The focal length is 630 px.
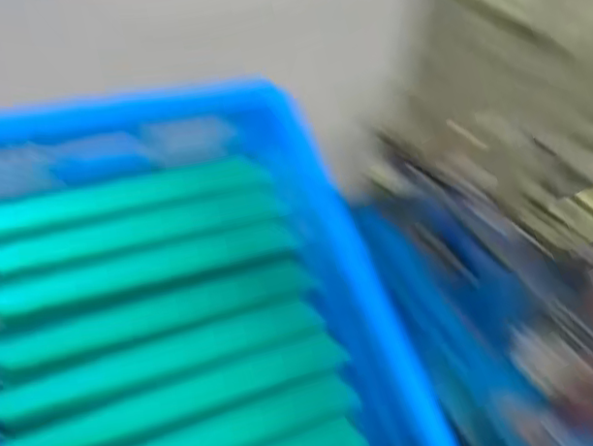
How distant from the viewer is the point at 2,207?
79.2 cm

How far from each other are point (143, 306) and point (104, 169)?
0.733ft

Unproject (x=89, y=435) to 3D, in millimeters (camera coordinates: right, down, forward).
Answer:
(-217, 223, 676)

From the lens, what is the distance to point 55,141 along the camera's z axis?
75.7 centimetres

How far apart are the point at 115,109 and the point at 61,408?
1.125ft

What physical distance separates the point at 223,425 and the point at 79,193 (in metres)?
0.35

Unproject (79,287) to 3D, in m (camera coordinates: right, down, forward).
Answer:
(-0.255, 0.076, 0.762)

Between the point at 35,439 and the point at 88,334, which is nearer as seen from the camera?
the point at 35,439

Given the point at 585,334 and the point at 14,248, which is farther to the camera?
the point at 14,248

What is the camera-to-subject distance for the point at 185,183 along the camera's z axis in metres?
0.85

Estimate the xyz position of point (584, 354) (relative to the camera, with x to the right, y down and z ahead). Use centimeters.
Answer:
(26.5, 12.1, 57.0)

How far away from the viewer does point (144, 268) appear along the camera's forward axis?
787 millimetres

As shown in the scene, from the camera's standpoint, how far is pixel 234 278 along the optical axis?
794mm

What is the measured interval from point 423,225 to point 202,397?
0.32 meters

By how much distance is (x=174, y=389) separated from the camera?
2.346 ft

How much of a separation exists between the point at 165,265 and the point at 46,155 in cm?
18.9

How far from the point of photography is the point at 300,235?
0.83m

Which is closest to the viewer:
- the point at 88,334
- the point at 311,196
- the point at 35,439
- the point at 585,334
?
the point at 585,334

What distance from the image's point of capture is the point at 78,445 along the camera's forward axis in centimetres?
67.0

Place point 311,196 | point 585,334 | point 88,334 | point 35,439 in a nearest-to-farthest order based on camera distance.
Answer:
point 585,334, point 35,439, point 88,334, point 311,196

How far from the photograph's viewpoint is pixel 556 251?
0.69 meters

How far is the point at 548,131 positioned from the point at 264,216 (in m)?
0.60

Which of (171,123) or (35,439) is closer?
(35,439)
